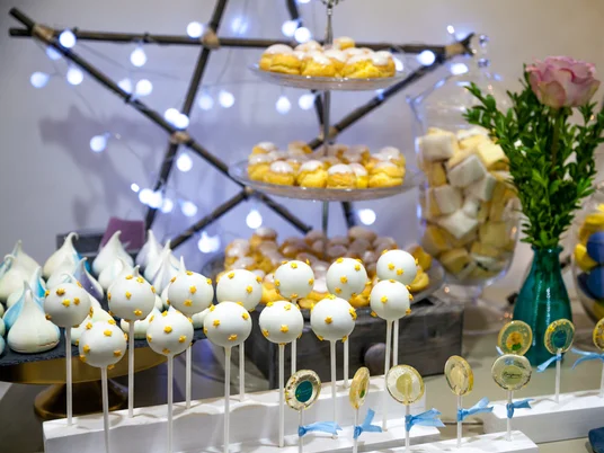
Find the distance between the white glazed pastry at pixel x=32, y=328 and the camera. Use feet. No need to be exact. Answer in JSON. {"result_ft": 4}
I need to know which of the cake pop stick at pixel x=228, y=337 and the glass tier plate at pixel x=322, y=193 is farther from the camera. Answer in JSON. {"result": "glass tier plate"}
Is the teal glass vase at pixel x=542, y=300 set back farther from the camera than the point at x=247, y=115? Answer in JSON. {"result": false}
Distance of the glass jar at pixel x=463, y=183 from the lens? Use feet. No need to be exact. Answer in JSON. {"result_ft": 5}
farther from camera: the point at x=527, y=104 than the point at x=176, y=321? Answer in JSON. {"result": true}
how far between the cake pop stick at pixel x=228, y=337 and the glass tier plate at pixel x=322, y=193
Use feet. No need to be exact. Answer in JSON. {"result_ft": 1}
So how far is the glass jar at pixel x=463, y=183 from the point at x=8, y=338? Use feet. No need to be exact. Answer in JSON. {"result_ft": 2}
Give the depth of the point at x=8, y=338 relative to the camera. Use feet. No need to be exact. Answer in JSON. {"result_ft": 4}
